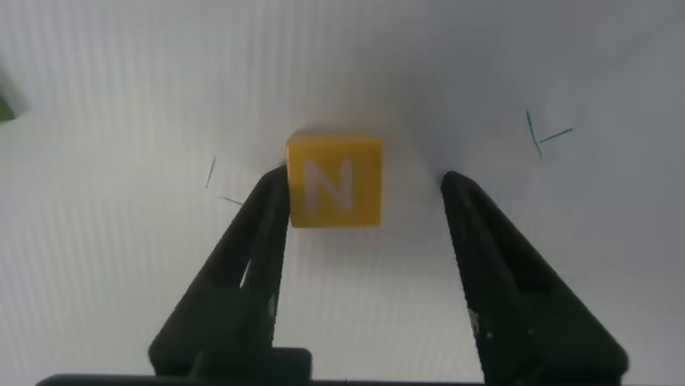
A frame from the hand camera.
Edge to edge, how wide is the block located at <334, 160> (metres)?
0.031
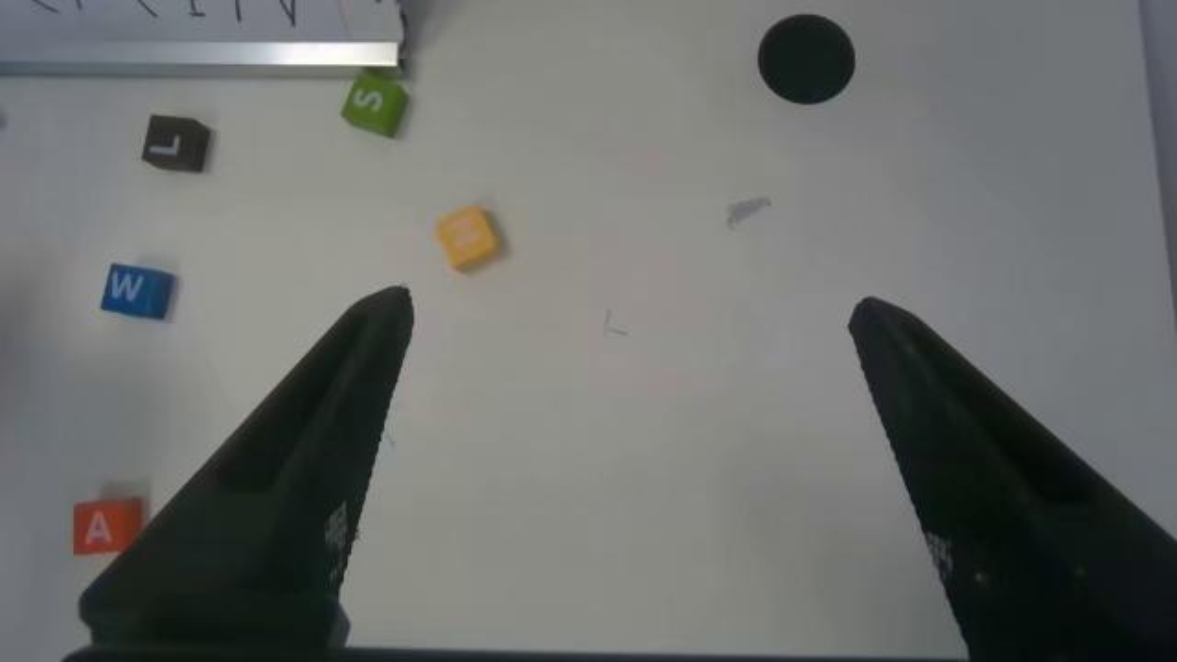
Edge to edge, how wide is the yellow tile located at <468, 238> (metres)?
0.030
